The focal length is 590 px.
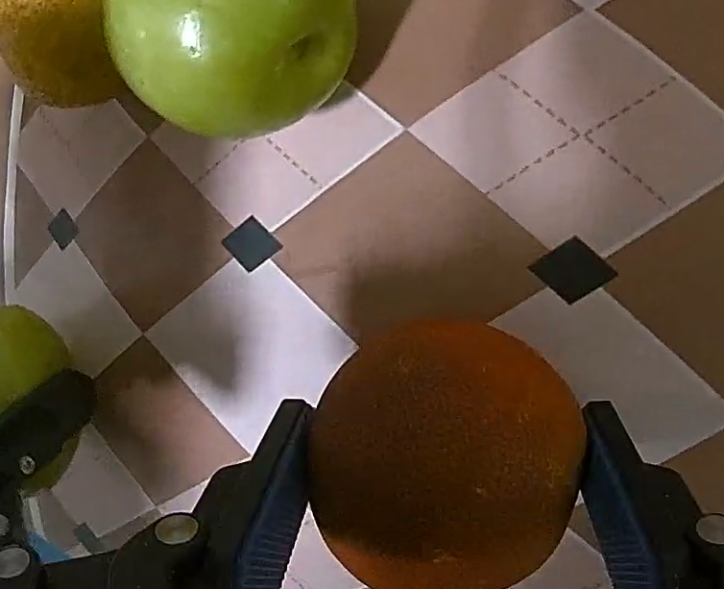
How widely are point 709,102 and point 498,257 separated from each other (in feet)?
0.20

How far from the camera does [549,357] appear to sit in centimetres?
12.9

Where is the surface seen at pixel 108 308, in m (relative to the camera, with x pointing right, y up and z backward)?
(-0.084, -0.006, -0.185)

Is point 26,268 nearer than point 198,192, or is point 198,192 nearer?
point 198,192

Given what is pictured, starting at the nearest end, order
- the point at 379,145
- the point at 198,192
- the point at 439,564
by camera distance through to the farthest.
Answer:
the point at 439,564, the point at 379,145, the point at 198,192

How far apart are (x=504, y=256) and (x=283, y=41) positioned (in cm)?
6.7

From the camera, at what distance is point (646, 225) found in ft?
0.39

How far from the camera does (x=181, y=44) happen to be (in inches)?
4.02

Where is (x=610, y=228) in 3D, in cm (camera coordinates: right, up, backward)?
(5.4, 1.4, -12.1)

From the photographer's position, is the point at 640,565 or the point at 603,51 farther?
the point at 603,51

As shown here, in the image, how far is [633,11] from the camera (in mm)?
112

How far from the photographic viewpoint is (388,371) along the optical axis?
0.10 meters

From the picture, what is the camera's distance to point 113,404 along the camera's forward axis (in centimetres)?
18.9

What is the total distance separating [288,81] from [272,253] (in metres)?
0.05

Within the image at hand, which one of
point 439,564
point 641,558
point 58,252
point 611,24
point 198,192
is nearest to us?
point 641,558

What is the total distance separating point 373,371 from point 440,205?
0.05 meters

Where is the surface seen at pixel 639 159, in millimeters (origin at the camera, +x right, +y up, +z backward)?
(59, 29, -116)

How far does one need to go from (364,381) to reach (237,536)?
34 mm

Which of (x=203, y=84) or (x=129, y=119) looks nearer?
(x=203, y=84)

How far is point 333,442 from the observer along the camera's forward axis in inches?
3.86

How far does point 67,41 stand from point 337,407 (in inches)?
4.43

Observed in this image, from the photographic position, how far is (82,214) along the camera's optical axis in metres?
0.19

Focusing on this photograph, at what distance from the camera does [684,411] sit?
0.387ft
